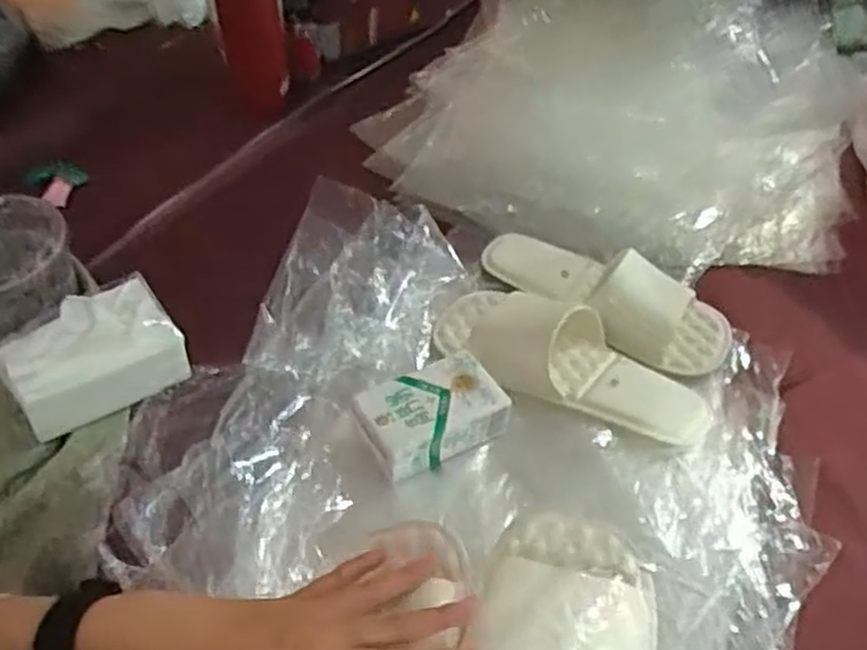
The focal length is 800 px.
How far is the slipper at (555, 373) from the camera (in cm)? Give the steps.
Edges: (435, 324), (710, 417)
True size parallel to the image plane ~ 24.2 cm
Size in the image = sqrt((710 - 435)**2 + (417 - 324)**2) = 290 px
Depth = focal length * true size / size in the image = 800 * 24.2 / 290 = 66.8 cm
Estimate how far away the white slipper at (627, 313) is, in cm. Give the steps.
Edges: (506, 233), (724, 363)
True size parallel to the image plane ~ 22.9 cm
Size in the image = sqrt((724 - 506)**2 + (363 - 233)**2) = 254 px
Depth = focal length * true size / size in the image = 800 * 22.9 / 254 = 72.1 cm
